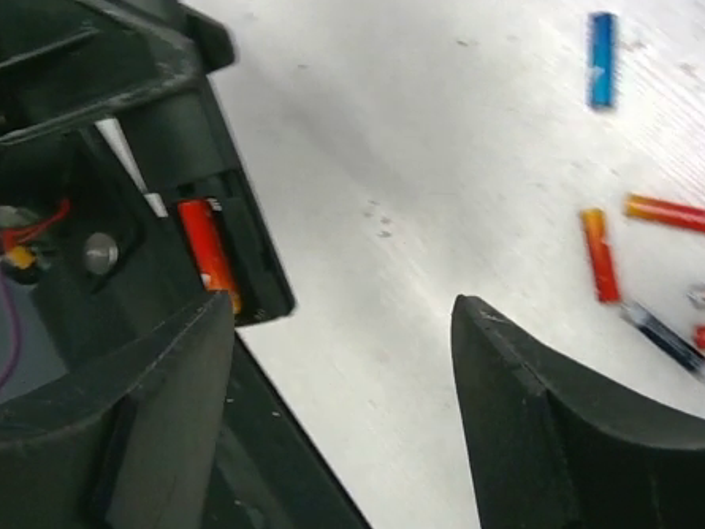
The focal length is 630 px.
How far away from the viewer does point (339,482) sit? 35.9cm from the camera.
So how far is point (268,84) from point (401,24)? About 9.2cm, straight-line.
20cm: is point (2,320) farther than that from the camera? yes
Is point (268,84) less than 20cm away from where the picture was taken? no
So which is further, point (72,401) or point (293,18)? Point (293,18) lies farther out.
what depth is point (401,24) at Maybe 33.5cm.
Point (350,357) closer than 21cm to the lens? no
